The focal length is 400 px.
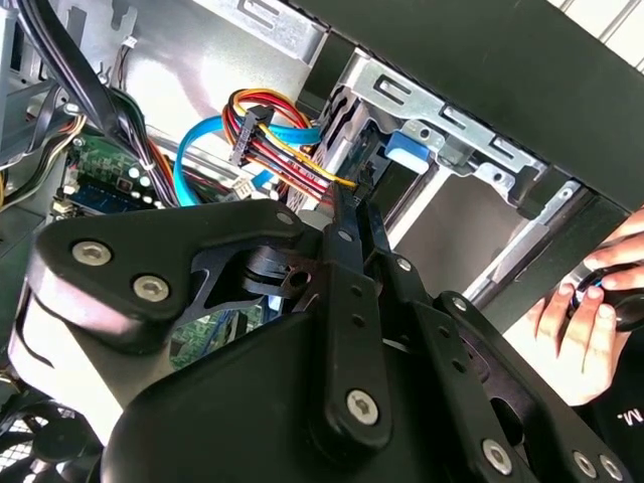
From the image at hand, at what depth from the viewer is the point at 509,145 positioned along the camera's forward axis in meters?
0.137

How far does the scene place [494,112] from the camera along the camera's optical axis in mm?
128

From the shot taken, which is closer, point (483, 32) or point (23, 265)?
point (483, 32)

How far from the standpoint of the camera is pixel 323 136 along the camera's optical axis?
210mm

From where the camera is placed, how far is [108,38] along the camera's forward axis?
0.703ft

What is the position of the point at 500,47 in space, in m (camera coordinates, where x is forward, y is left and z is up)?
(0.117, -0.053, 0.057)

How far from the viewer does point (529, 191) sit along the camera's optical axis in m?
0.148

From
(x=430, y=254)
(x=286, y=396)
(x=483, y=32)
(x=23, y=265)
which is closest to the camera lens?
(x=286, y=396)

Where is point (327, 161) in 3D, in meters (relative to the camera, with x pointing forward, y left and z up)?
(0.172, -0.003, 0.034)

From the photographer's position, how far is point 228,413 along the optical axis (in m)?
0.061

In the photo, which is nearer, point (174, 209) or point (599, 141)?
point (174, 209)

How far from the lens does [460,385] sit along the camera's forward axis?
0.076 m

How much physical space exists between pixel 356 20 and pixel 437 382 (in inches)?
3.87

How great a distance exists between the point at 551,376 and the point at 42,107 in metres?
0.473

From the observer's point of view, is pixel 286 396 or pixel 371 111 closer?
pixel 286 396

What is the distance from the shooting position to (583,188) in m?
0.148

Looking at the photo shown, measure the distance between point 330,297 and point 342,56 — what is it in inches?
3.04

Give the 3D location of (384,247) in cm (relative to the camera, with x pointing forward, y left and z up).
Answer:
(13.5, -2.2, -0.3)

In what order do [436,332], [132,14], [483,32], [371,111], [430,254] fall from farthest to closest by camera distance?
[430,254]
[132,14]
[371,111]
[483,32]
[436,332]

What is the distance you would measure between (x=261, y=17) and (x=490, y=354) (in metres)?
0.112

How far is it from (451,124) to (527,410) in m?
0.089

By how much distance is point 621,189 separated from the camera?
0.468 ft

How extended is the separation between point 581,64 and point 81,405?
0.509 ft
